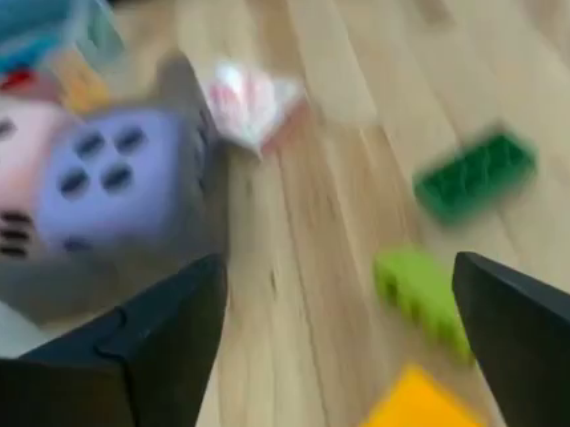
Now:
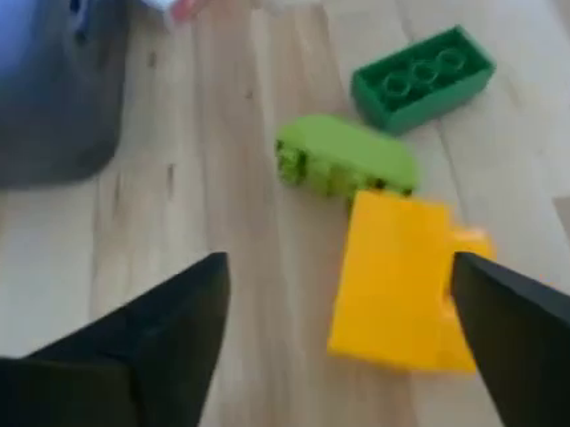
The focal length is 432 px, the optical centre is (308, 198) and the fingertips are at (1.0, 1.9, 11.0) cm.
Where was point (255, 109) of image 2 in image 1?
[337, 222]
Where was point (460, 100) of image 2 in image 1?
[512, 188]
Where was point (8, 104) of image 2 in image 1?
[158, 245]
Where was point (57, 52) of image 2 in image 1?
[187, 202]
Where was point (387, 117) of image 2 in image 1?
[449, 215]
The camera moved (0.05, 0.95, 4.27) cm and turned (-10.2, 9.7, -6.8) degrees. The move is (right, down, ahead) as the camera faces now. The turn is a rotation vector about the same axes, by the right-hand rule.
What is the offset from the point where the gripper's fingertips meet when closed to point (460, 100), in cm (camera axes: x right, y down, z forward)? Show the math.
Same point in image 1: (512, 188)
Lens distortion: small
Corrected for the turn = (512, 188) rotated by (10.2, -9.7, 6.8) degrees = (435, 132)
Shift in y = 132 - 100 = 32 px
Pixels from centre = 132 - 198 = -66 px
Depth = (focal length · move down - pixels from centre · move ahead) / shift = (432 · 0.95 - (-66) · 4.27) / 32 = (410.4 - (-281.82)) / 32 = 692.22 / 32 = 21.6 cm
Right of the camera = (x - centre x) · depth / focal length = (460 - 308) · 21.6 / 432 = 7.6 cm
Down from the camera = (y - centre y) · depth / focal length = (100 - 198) · 21.6 / 432 = -4.9 cm
From the fingertips = (right, down, depth) - fingertips = (7.6, -4.9, 21.6) - (1.0, 1.9, 11.0) = (6.6, -6.8, 10.6) cm
Is that point where the fingertips would close? no
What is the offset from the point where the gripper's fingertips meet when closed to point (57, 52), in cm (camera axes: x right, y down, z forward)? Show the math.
Same point in image 1: (187, 202)
Lens distortion: small
Corrected for the turn = (187, 202) rotated by (10.2, -9.7, 6.8) degrees = (106, 102)
Shift in y = 102 - 52 = 50 px
Pixels from centre = 102 - 198 = -96 px
Depth = (focal length · move down - pixels from centre · move ahead) / shift = (432 · 0.95 - (-96) · 4.27) / 50 = (410.4 - (-409.92)) / 50 = 820.32 / 50 = 16.4 cm
Right of the camera = (x - centre x) · depth / focal length = (57 - 308) · 16.4 / 432 = -9.5 cm
Down from the camera = (y - centre y) · depth / focal length = (52 - 198) · 16.4 / 432 = -5.5 cm
From the fingertips = (right, down, depth) - fingertips = (-9.5, -5.5, 16.4) - (1.0, 1.9, 11.0) = (-10.5, -7.4, 5.4) cm
Is that point where the fingertips would close? no
